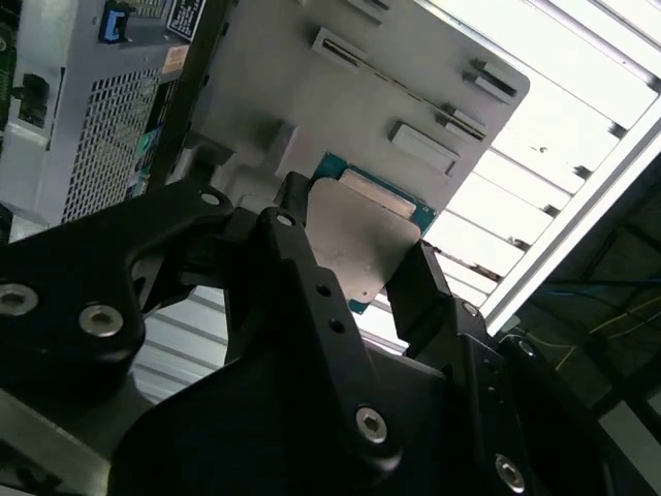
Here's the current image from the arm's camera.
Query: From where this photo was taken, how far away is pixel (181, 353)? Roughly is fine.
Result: 437 mm
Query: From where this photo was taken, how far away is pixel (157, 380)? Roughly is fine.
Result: 455 mm
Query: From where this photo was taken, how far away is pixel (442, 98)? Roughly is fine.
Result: 309 mm
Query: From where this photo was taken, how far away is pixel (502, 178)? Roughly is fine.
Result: 346 mm
